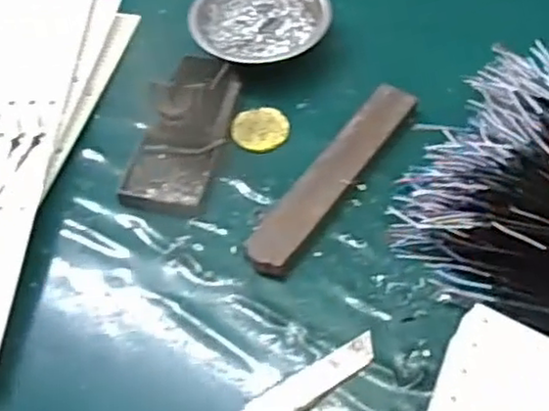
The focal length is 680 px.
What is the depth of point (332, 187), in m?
0.526
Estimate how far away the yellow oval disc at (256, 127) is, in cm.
58.2
